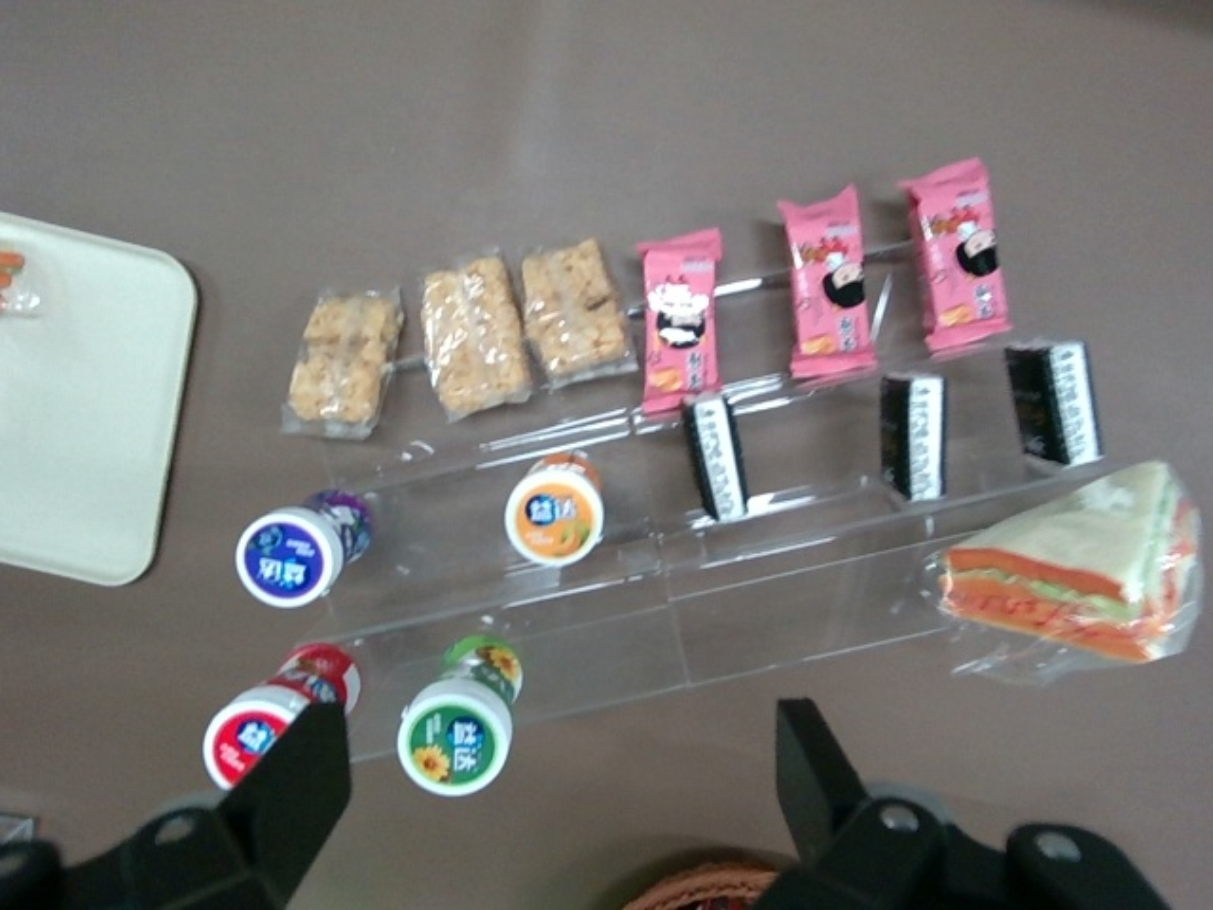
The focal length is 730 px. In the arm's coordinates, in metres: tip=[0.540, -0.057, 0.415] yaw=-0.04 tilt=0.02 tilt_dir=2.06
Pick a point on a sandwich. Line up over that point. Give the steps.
Sandwich: pixel (1088, 569)
Spot straight below the gripper: (604, 500)
Offset right in the image ≈ 0.232 m
Offset up in the image ≈ -0.026 m
Image right, in the arm's axes = (cos(yaw), sin(yaw)) = (cos(-0.04), sin(-0.04)) = (0.999, -0.040)
Image up, in the arm's axes = (-sin(yaw), cos(yaw)) = (0.040, 0.999)
Move = offset right × image right + offset up × image up = 0.232 × (0.999, -0.040) + (-0.026) × (0.040, 0.999) = (0.231, -0.035) m
Target = tip + move = (0.540, -0.057) + (0.231, -0.035) = (0.771, -0.092) m
Distance to move = √(0.231² + (-0.035)²) = 0.234 m
Lined up already (within 0.02 m)? 0.234 ≥ 0.02, so no
